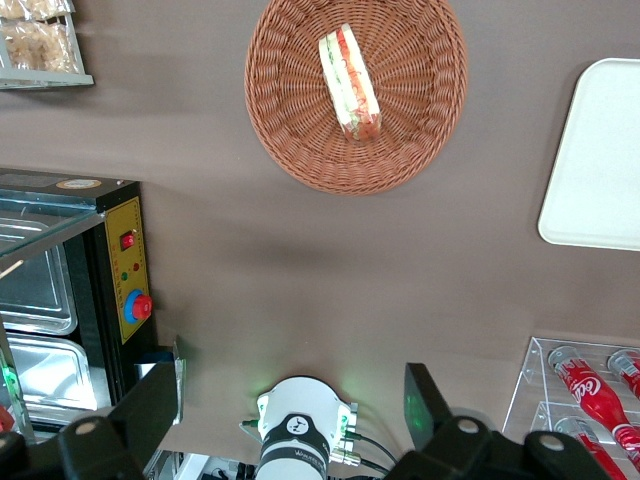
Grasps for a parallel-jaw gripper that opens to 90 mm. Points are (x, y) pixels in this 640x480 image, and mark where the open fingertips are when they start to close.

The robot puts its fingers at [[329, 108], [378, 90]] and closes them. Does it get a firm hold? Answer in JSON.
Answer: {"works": true}

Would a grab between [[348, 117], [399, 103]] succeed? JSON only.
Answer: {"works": false, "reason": "finger_hits_object"}

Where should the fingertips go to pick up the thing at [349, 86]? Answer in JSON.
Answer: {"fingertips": [[323, 109], [382, 83]]}

